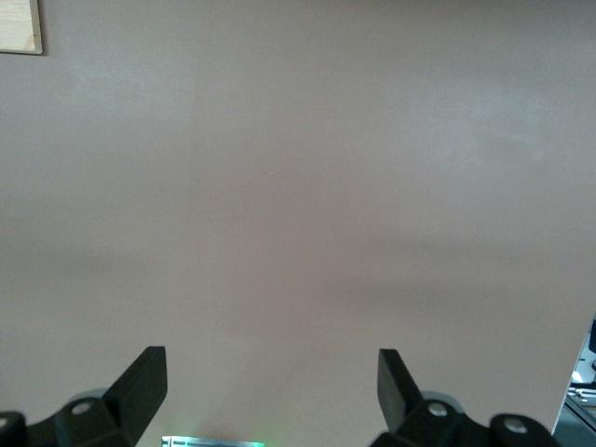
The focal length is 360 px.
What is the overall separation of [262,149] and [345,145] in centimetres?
13.3

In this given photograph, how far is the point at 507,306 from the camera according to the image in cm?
65.6

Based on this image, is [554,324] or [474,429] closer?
[474,429]

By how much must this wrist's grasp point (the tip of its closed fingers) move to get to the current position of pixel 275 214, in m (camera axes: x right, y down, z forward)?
(-0.031, -0.077, 0.430)

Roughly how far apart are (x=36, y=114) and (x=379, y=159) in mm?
531

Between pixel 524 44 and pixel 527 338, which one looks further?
pixel 527 338

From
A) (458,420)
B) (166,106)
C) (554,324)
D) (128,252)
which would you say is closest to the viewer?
(458,420)

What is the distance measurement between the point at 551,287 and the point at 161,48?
77.1cm

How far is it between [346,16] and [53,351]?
29.19 inches

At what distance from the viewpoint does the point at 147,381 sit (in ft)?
0.428

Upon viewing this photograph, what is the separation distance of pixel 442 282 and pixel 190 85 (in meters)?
0.532

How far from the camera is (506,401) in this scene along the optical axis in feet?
2.316

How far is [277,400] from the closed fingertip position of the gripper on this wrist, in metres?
0.583

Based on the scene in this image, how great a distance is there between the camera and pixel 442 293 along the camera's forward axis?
2.109ft

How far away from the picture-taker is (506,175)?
0.598 meters

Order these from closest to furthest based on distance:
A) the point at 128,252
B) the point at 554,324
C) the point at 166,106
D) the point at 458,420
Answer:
the point at 458,420, the point at 166,106, the point at 128,252, the point at 554,324

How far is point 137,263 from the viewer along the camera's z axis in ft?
1.974

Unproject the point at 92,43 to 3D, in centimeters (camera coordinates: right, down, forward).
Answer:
(-30.3, -26.5, 52.0)

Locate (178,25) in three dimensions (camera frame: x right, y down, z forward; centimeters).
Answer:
(-17.8, -29.0, 52.0)

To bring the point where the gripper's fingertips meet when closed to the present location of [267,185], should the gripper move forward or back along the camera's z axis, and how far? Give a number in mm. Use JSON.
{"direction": "forward", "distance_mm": 418}

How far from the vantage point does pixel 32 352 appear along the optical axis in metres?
0.630

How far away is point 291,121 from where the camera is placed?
56.1 centimetres

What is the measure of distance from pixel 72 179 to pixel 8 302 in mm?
247

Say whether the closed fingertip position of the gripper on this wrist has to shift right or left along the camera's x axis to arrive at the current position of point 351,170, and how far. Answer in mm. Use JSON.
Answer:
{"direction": "right", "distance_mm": 94}

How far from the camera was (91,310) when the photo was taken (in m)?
0.617

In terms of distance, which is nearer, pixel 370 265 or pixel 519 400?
pixel 370 265

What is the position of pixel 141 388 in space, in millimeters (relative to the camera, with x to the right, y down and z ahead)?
(-56, 57, 125)
